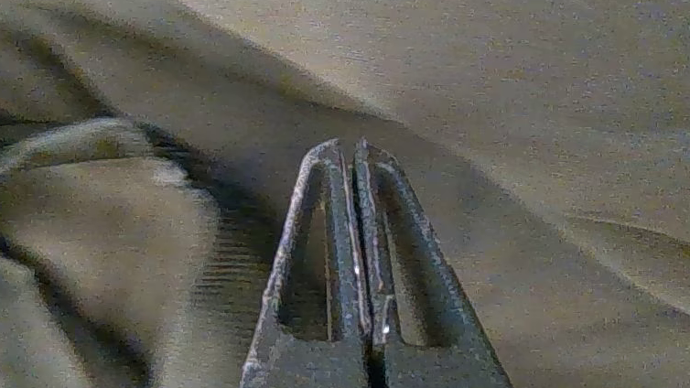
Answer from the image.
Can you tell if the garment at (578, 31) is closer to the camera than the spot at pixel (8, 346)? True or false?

True.

